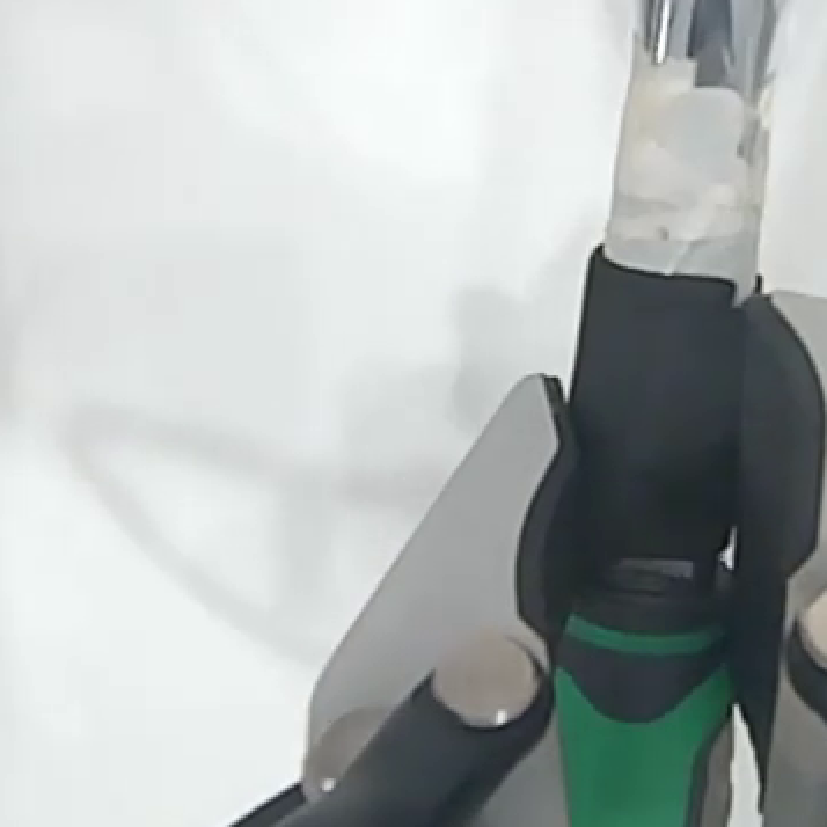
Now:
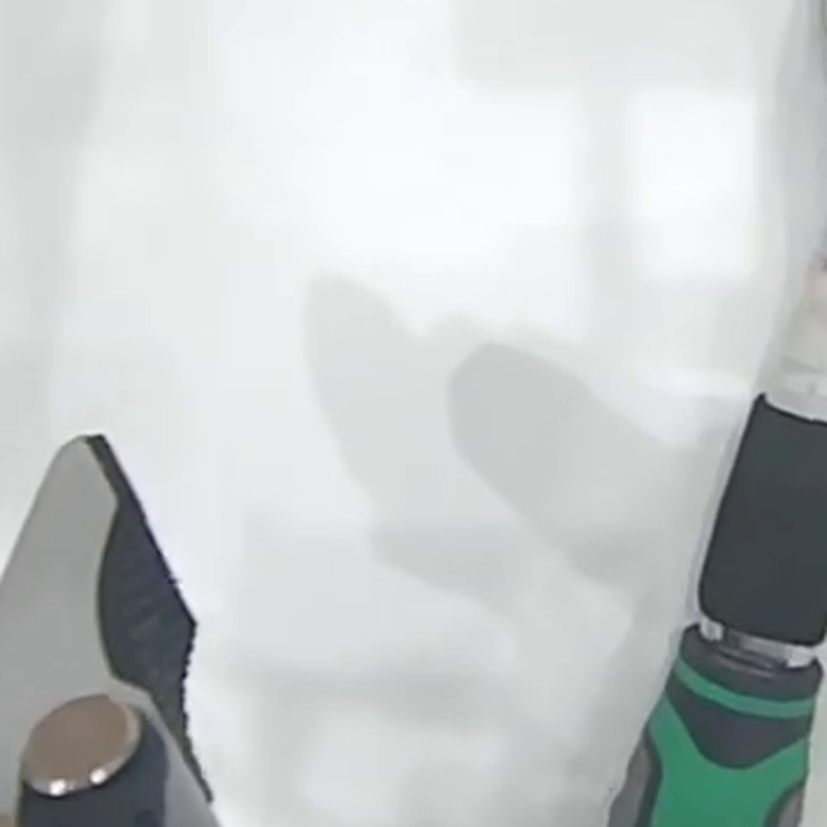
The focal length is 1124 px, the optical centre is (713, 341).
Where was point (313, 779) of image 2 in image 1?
[331, 615]
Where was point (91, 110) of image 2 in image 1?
out of view
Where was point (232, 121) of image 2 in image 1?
out of view
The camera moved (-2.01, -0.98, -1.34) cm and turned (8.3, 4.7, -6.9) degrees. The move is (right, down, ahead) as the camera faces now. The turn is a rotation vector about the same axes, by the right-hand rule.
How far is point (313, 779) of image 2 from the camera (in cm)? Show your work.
Match in image 1: (331, 615)
Lens distortion: small
With the camera's turn undone = (331, 615) rotated by (-8.3, -4.7, 6.9) degrees = (161, 749)
Shift in x = 161 - 313 = -152 px
Pixels from centre = 161 - 713 = -552 px
Depth = (focal length * move right - pixels from centre * move ahead) / shift = (1124 * (-2.01) - (-552) * (-1.34)) / (-152) = (-2259.24 - 739.68) / (-152) = -2998.92 / (-152) = 19.7 cm
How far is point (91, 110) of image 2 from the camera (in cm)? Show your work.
Match in image 1: out of view, so can't triangulate
Depth: about 17.8 cm
